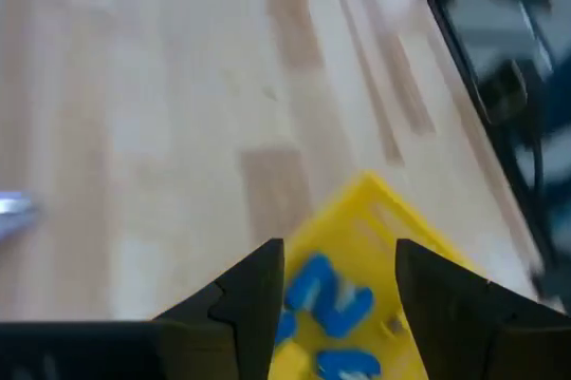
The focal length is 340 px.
State the lateral offset of the yellow slotted plastic bin located at 352,232 with respect to the gripper tips. [cm] -> right: 2.0
What is the forward (approach-axis) distance from the jaw tips to the yellow slotted plastic bin located at 352,232? [cm] Digits only. -> 12.7
